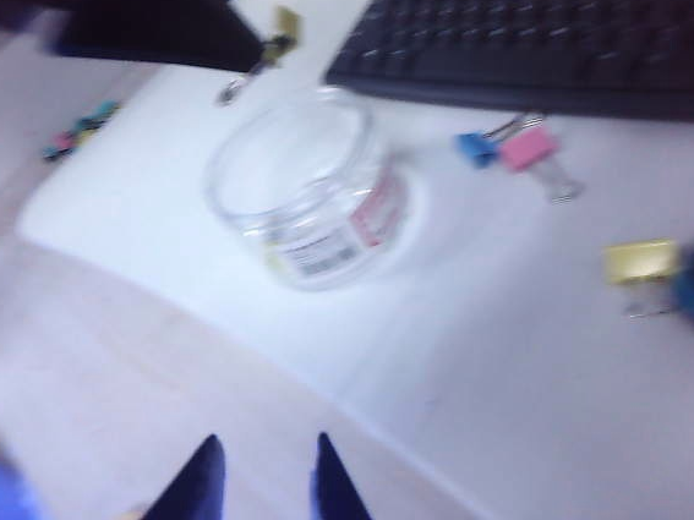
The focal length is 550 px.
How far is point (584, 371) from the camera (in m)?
0.224
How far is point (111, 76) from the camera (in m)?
0.791
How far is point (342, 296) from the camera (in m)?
0.304
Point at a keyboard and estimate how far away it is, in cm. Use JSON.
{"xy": [588, 23], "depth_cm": 31.2}
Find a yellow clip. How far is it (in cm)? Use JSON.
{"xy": [644, 260], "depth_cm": 23.5}
